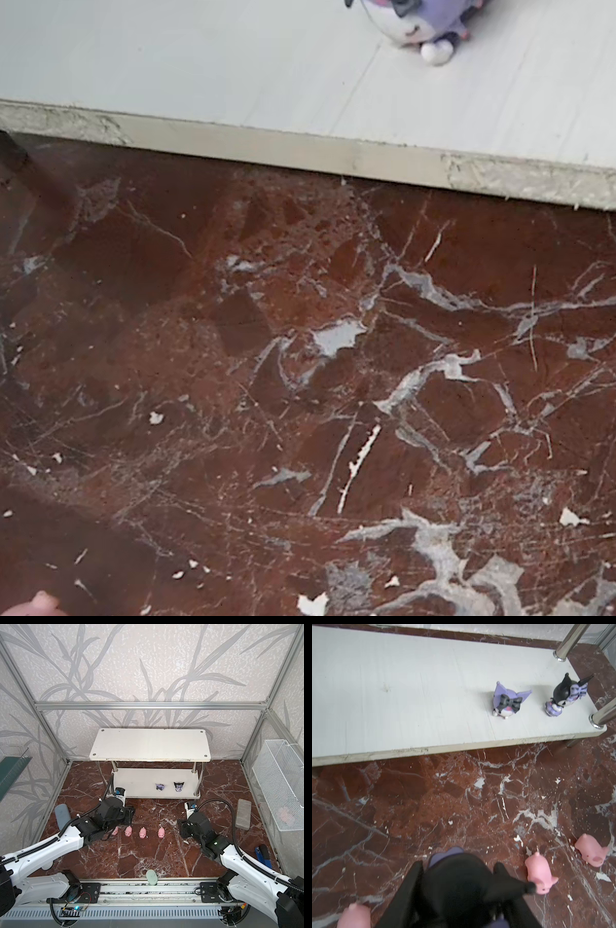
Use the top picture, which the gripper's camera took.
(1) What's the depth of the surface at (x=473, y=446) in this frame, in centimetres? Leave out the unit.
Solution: 23.4
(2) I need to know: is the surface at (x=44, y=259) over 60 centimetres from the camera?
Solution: No.
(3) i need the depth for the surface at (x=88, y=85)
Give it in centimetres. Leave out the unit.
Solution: 32.2
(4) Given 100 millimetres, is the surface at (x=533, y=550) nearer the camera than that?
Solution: No.
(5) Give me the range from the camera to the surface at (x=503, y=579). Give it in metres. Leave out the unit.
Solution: 0.204
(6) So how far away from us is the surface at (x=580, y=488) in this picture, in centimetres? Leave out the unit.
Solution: 20.8
